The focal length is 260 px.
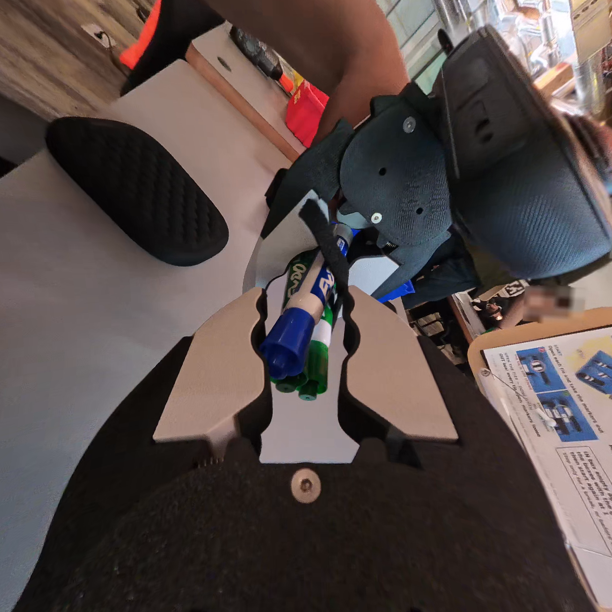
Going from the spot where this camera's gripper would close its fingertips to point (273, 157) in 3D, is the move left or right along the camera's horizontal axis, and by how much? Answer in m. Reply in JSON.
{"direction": "left", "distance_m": 0.077}

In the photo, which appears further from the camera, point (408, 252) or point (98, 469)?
point (408, 252)

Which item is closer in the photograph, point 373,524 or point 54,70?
point 373,524

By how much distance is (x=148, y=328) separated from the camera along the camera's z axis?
232 millimetres

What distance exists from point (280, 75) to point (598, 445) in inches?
42.57

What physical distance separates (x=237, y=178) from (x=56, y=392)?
0.40m

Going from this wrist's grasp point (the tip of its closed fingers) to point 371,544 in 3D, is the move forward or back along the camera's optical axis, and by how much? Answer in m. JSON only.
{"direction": "back", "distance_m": 0.102}

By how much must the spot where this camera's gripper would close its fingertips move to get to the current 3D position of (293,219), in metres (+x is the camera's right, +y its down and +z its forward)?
(-0.007, -0.041, 0.001)

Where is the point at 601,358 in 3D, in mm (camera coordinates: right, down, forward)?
(410, 73, 357)

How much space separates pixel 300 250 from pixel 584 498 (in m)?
0.43

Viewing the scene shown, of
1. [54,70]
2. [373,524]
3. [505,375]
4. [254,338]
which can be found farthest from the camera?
[54,70]

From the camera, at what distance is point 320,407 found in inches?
13.36

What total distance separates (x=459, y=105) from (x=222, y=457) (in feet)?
0.41

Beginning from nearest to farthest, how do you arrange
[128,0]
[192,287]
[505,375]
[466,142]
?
[466,142]
[192,287]
[505,375]
[128,0]

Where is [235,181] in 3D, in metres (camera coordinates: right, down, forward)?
(-0.122, -0.215, 0.445)

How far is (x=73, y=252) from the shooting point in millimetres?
217

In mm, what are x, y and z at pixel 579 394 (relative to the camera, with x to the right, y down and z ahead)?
(371, 119, 347)

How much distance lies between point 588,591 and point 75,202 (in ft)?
2.08

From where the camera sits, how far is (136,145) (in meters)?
0.30

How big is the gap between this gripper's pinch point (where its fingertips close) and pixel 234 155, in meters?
0.46

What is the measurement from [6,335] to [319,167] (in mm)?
224

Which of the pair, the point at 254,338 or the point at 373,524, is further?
the point at 254,338

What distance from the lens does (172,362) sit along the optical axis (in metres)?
0.08

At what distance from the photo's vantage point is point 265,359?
0.08 metres

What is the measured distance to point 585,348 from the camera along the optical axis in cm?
36.9

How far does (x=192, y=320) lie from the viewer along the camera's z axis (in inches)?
10.50

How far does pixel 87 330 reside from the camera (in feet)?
0.65
